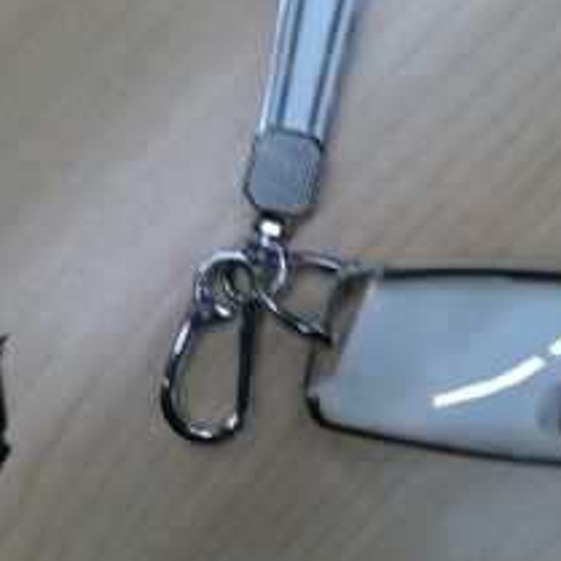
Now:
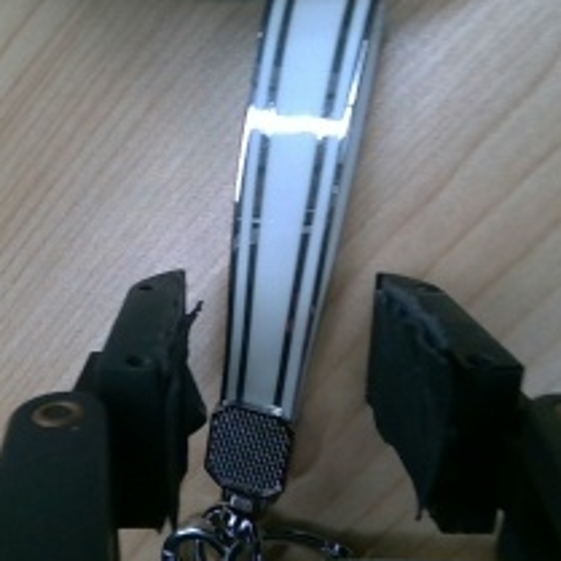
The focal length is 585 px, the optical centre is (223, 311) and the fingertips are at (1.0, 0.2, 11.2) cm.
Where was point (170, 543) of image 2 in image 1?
[207, 270]
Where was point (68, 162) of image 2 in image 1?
out of view
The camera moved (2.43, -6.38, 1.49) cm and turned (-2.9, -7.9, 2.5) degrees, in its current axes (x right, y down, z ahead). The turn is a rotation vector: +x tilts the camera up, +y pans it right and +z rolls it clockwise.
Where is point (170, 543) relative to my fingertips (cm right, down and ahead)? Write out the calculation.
Match in image 1: (207, 270)
Lens distortion: small
Without the rotation = (207, 270) rotated by (2.9, 7.9, -2.5) degrees = (286, 239)
Parallax in y = 239 - 543 = -304 px
Pixels from centre = 239 - 311 = -72 px
Depth = (focal length × move down - pixels from centre × move ahead) / parallax = (585 × (-6.38) - (-72) × 1.49) / (-304) = (-3732.3 - (-107.28)) / (-304) = -3625.02 / (-304) = 11.9 cm
Right of the camera = (x - centre x) × depth / focal length = (170 - 223) × 11.9 / 585 = -1.1 cm
Down from the camera = (y - centre y) × depth / focal length = (543 - 311) × 11.9 / 585 = 4.7 cm
Offset = (right, down, depth) - fingertips = (-1.1, 4.7, 11.9) - (1.0, 0.2, 11.2) = (-2.1, 4.5, 0.7) cm
Between the fingers? no
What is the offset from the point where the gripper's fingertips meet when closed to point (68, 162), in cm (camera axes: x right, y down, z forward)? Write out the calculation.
Match in image 1: out of view, so can't triangulate
Estimated depth ≈ 12.1 cm
Right of the camera = (x - centre x) × depth / focal length = (68 - 223) × 12.1 / 585 = -3.2 cm
Down from the camera = (y - centre y) × depth / focal length = (162 - 311) × 12.1 / 585 = -3.1 cm
Offset = (right, down, depth) - fingertips = (-3.2, -3.1, 12.1) - (1.0, 0.2, 11.2) = (-4.2, -3.3, 0.9) cm
Between the fingers? no
